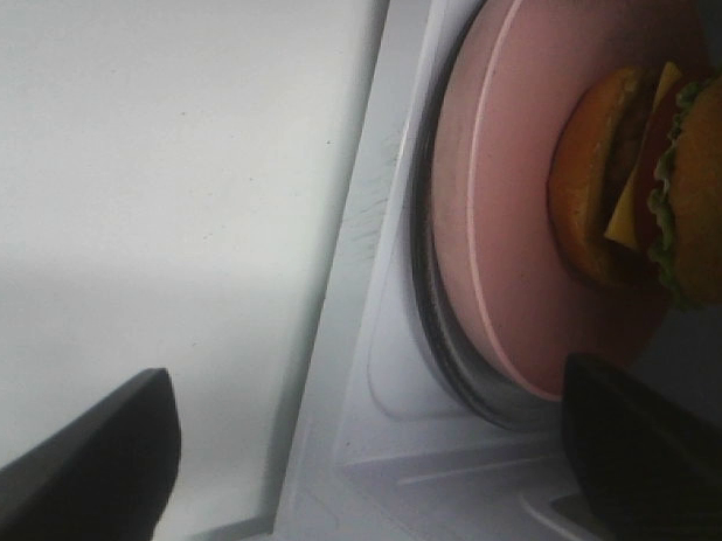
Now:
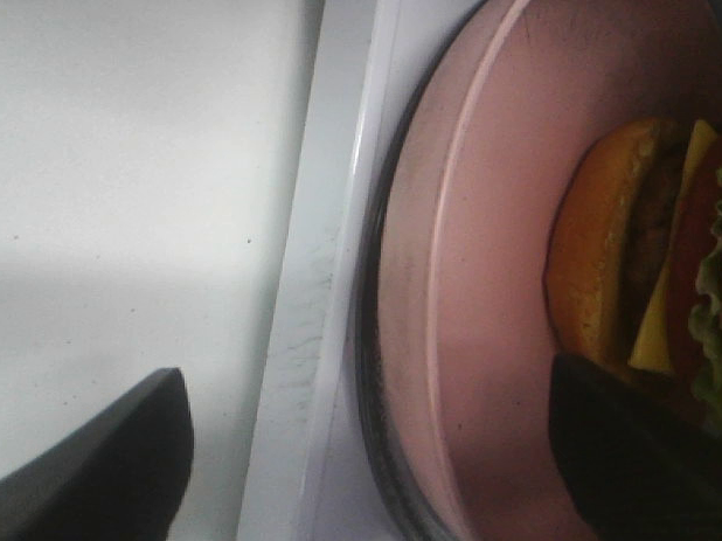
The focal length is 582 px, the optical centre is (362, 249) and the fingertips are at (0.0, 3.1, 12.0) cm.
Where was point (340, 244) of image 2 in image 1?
[404, 135]
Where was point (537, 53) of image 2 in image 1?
[553, 7]
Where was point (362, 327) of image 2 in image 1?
[415, 197]
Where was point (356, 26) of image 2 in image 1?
out of view
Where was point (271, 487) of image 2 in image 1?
[343, 309]
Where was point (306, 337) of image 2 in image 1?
[375, 201]
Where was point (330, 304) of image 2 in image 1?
[394, 176]
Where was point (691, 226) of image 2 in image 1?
[655, 134]
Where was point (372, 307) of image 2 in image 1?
[427, 174]
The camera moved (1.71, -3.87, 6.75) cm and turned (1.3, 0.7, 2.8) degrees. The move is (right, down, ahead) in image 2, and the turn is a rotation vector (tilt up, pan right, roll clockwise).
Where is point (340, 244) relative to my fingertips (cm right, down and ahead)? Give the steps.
Match in image 1: (404, 135)
Lens distortion: small
With the camera's turn undone = (404, 135) rotated by (-1.3, -0.7, -2.8) degrees = (391, 147)
Parallax in y = 147 - 244 = -97 px
Pixels from centre = 147 - 249 = -102 px
Depth = (focal length * move down - pixels from centre * move ahead) / parallax = (582 * (-3.87) - (-102) * 6.75) / (-97) = (-2252.34 - (-688.5)) / (-97) = -1563.84 / (-97) = 16.1 cm
Right of the camera = (x - centre x) * depth / focal length = (340 - 362) * 16.1 / 582 = -0.6 cm
Down from the camera = (y - centre y) * depth / focal length = (244 - 249) * 16.1 / 582 = -0.1 cm
Offset = (right, down, depth) - fingertips = (-0.6, -0.1, 16.1) - (0.0, 3.1, 12.0) = (-0.6, -3.2, 4.1) cm
Between the fingers? no
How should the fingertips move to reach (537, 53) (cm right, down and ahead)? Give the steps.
Match in image 1: (553, 7)
Lens distortion: small
With the camera's turn undone = (553, 7) rotated by (-1.3, -0.7, -2.8) degrees = (532, 15)
Parallax in y = 15 - 53 = -38 px
Pixels from centre = 15 - 249 = -234 px
Depth = (focal length * move down - pixels from centre * move ahead) / parallax = (582 * (-3.87) - (-234) * 6.75) / (-38) = (-2252.34 - (-1579.5)) / (-38) = -672.84 / (-38) = 17.7 cm
Right of the camera = (x - centre x) * depth / focal length = (537 - 362) * 17.7 / 582 = 5.3 cm
Down from the camera = (y - centre y) * depth / focal length = (53 - 249) * 17.7 / 582 = -6.0 cm
Offset = (right, down, depth) - fingertips = (5.3, -6.0, 17.7) - (0.0, 3.1, 12.0) = (5.3, -9.1, 5.7) cm
Between the fingers? no
